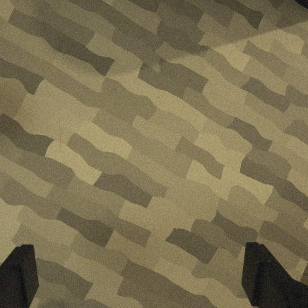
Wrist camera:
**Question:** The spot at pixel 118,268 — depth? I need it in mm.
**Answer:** 189 mm.

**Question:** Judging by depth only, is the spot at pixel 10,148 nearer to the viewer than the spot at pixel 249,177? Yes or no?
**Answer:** Yes.

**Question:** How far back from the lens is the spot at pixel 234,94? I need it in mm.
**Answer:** 212 mm.

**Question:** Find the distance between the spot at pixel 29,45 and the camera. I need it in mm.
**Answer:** 183 mm.

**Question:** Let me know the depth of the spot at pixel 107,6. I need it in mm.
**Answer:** 195 mm.

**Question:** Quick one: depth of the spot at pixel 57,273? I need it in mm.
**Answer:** 181 mm.

